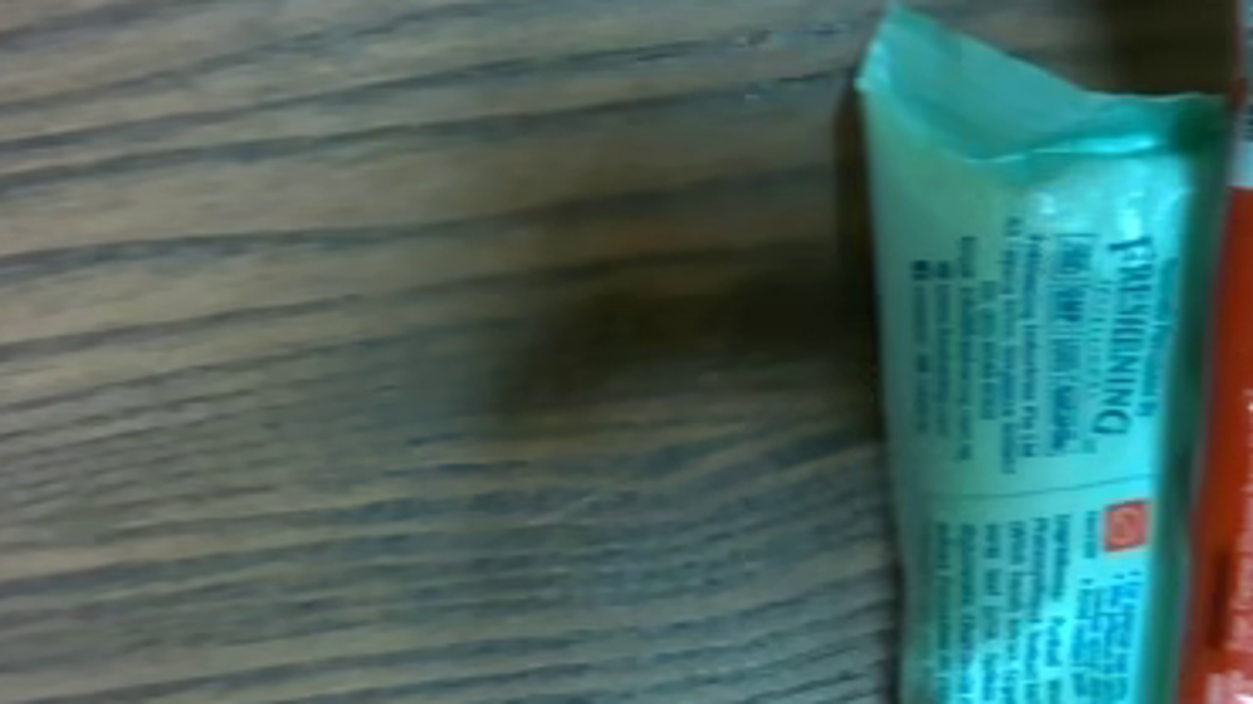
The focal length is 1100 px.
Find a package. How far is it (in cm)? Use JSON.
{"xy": [1041, 181], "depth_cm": 10.0}
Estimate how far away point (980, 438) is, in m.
0.11
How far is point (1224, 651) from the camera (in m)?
0.11
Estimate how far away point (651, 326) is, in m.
0.13
